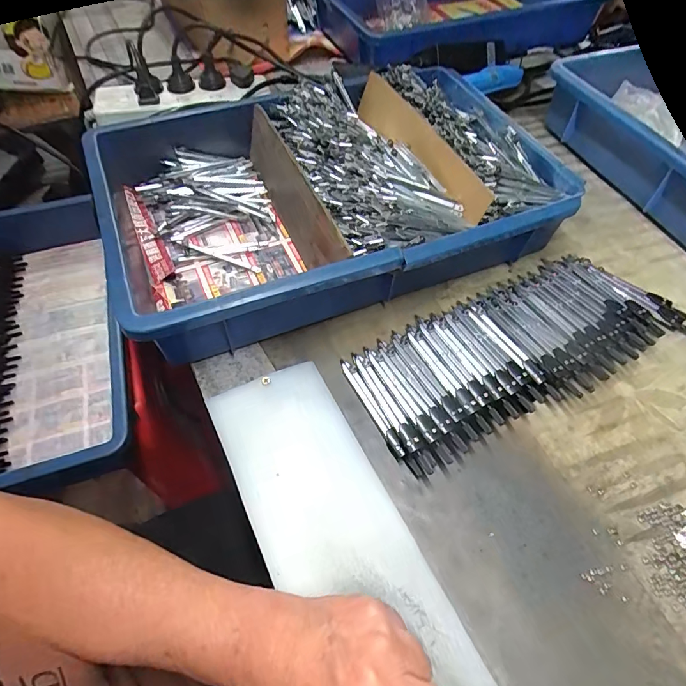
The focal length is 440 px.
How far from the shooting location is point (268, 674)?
21.9 centimetres

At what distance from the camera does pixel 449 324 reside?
39.4 centimetres

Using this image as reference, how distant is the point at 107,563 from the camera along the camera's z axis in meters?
0.244

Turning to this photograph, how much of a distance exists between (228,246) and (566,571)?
395mm

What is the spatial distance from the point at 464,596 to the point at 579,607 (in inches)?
2.89

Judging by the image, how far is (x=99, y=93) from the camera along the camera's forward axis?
51.6cm

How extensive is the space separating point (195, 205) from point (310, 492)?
0.318 metres

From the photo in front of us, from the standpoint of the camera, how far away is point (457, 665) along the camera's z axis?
0.256 metres

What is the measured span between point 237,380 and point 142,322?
0.313ft

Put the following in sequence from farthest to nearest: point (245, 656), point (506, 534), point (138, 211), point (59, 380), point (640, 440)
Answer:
1. point (59, 380)
2. point (138, 211)
3. point (640, 440)
4. point (506, 534)
5. point (245, 656)

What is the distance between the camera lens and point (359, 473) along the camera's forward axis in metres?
0.325

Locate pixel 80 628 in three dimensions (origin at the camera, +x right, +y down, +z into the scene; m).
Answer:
(-0.137, 0.149, 0.229)

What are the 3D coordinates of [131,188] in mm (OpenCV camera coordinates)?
(-226, -165, 468)

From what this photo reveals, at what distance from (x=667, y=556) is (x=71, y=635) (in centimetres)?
36.9

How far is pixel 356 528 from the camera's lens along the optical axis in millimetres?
300

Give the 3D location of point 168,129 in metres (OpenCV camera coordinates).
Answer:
(-0.189, -0.231, 0.476)

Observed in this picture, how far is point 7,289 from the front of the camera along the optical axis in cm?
58.6

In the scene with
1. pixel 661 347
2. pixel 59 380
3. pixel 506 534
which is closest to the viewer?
pixel 506 534

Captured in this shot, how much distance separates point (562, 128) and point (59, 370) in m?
0.691

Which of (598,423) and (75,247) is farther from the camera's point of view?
(75,247)

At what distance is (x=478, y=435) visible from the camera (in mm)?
333

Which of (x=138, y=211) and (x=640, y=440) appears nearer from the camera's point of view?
(x=640, y=440)

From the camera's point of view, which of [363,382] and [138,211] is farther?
[138,211]
